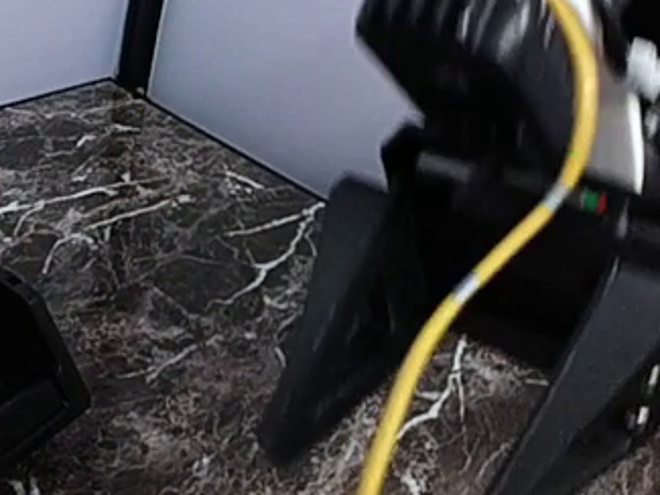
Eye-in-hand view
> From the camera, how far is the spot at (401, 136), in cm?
20 cm, roughly.
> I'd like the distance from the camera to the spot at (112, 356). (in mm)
417 mm from the camera.
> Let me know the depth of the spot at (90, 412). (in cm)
It's about 38 cm away.
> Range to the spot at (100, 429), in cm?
It's 37 cm away.
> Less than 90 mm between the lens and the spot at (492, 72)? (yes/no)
No
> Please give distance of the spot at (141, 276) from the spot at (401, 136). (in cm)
They're about 33 cm apart.
